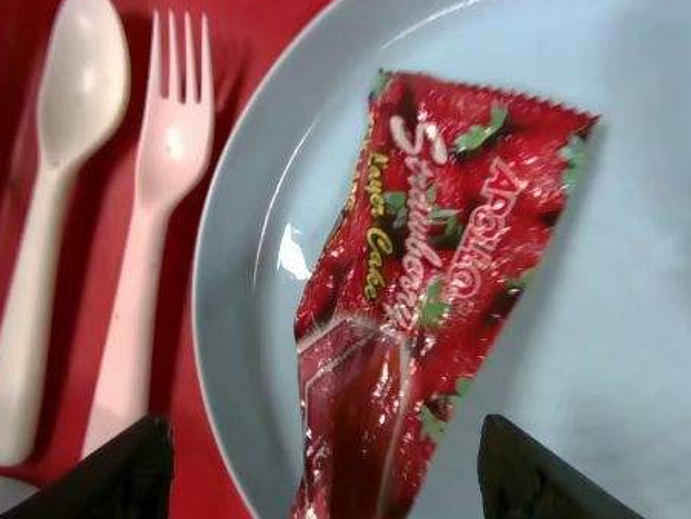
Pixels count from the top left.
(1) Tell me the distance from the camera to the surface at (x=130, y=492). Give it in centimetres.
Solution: The depth is 7.4 cm.
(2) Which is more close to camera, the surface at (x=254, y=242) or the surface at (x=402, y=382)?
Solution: The surface at (x=402, y=382).
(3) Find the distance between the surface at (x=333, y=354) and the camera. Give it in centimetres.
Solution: Approximately 11.9 cm.
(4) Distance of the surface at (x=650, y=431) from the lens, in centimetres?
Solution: Close to 12.2 cm.
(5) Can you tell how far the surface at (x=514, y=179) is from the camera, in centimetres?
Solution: It's 11.6 cm away.
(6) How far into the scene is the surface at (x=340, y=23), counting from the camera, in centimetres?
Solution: Around 12.5 cm.
